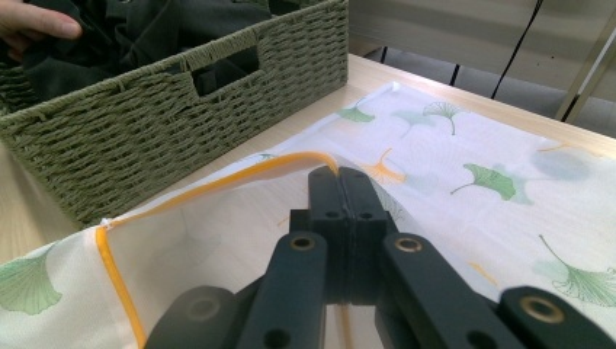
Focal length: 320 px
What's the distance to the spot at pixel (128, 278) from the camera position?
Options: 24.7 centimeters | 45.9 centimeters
24.7 centimeters
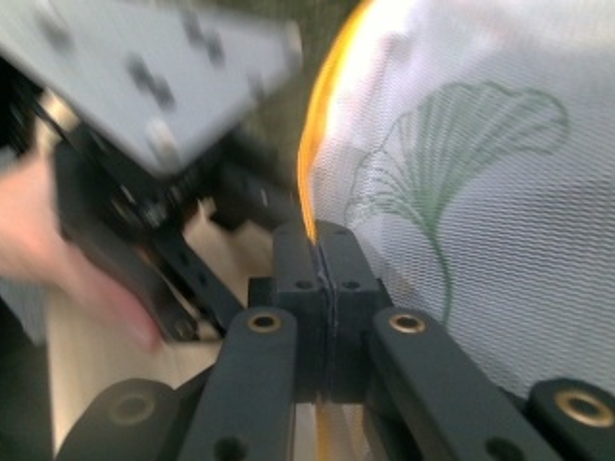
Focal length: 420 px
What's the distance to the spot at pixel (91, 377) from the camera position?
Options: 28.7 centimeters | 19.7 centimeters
19.7 centimeters
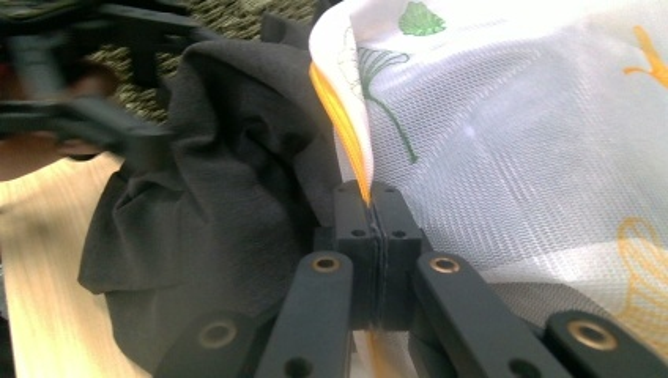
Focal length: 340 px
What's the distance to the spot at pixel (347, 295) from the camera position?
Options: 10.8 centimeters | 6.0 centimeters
6.0 centimeters
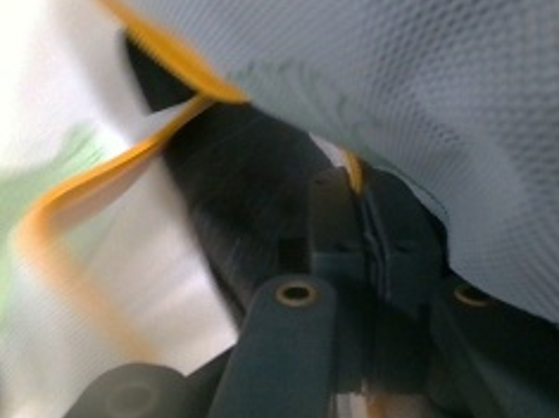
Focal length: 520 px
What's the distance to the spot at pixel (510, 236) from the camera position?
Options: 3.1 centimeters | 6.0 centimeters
6.0 centimeters
